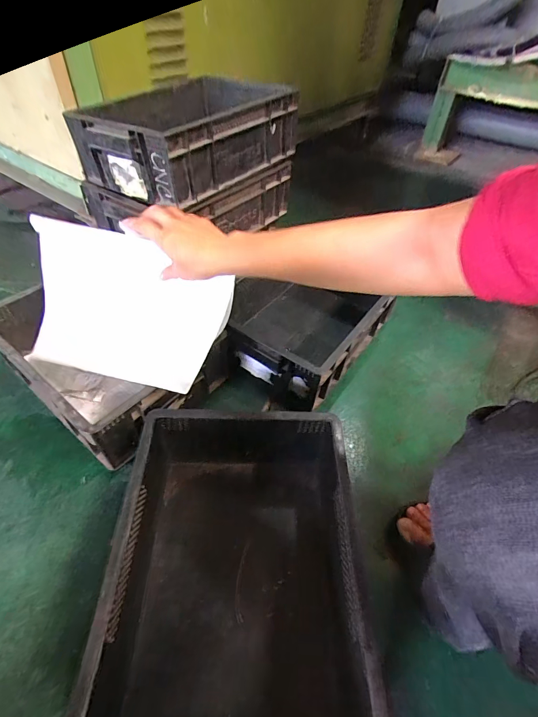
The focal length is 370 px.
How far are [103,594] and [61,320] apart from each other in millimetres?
387

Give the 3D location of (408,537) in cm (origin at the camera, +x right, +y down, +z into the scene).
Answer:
(17.1, 22.1, 45.4)

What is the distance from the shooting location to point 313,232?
372 mm

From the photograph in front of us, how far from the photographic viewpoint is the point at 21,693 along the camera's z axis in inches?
14.68

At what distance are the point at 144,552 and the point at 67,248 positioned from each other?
434 millimetres

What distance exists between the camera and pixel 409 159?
61.02 inches

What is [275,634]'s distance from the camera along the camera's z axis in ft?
1.359

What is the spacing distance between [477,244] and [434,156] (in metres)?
1.624

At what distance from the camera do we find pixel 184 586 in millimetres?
441

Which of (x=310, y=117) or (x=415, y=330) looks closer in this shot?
(x=415, y=330)

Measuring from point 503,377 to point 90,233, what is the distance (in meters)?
0.735

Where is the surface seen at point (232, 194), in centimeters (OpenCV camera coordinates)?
(-6.5, -29.5, 66.5)

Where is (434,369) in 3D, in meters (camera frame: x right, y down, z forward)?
(0.317, 0.020, 0.710)

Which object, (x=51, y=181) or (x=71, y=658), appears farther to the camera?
(x=51, y=181)

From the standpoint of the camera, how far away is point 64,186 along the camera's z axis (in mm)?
818

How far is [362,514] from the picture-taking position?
51.9 cm

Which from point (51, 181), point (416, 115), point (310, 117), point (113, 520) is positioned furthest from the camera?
point (416, 115)

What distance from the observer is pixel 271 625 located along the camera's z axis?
1.380ft

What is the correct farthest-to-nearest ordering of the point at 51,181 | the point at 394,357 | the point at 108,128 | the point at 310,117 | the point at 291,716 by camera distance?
the point at 310,117, the point at 51,181, the point at 394,357, the point at 108,128, the point at 291,716

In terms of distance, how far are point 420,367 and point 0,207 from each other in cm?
122.9

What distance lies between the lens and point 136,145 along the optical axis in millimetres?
536

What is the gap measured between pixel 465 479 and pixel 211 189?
1.934ft

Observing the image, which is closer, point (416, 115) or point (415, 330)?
point (415, 330)
